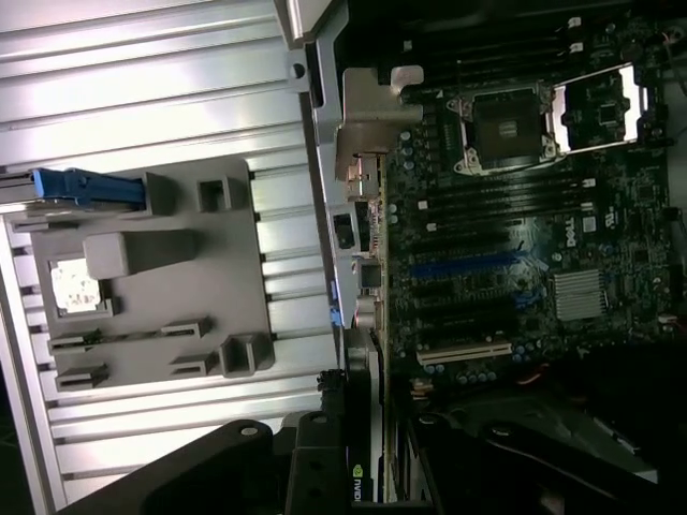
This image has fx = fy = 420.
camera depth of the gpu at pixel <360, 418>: 13.9 cm
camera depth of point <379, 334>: 15.6 cm
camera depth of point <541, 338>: 39.8 cm
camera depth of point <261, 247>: 41.1 cm
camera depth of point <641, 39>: 37.0 cm
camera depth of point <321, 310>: 41.5 cm
